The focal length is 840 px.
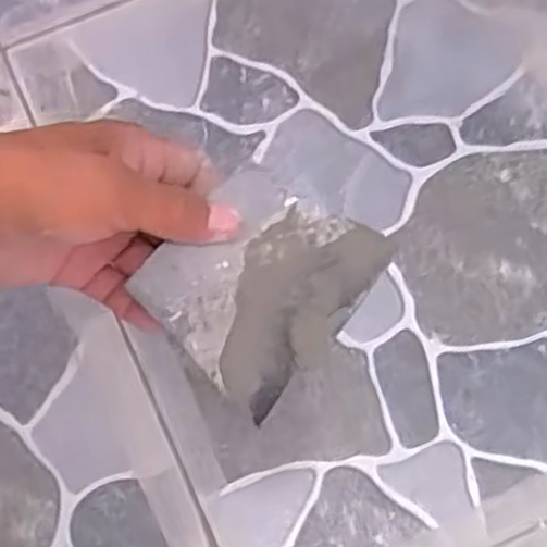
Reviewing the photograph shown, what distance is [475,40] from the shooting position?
52.8 centimetres

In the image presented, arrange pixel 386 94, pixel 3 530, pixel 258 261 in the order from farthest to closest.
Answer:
pixel 386 94 → pixel 3 530 → pixel 258 261

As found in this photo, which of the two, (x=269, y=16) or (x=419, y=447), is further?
(x=269, y=16)

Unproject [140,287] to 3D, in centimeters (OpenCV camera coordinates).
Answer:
(-5.6, 0.6, 35.0)

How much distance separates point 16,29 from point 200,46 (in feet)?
0.383

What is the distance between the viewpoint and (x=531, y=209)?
19.79 inches

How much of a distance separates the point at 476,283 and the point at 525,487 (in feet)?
0.386

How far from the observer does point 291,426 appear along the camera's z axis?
468 mm

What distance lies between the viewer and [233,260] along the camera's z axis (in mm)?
353

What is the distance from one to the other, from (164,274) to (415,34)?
10.67 inches

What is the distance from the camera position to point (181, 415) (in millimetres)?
466

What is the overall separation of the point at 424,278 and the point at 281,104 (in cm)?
13.9

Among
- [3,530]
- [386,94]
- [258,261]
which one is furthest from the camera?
[386,94]

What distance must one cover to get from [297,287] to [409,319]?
5.96 inches

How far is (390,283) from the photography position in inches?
19.09

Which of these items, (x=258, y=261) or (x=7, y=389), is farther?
(x=7, y=389)

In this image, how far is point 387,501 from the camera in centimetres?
45.8

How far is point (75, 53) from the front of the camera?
1.719 ft

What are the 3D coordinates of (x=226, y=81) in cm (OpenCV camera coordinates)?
(-2.9, -12.0, 52.0)

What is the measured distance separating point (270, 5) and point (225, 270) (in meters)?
0.251

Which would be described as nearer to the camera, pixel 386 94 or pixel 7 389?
pixel 7 389

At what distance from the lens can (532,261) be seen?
1.621 feet

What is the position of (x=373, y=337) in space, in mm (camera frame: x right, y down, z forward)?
(57, 37, 480)
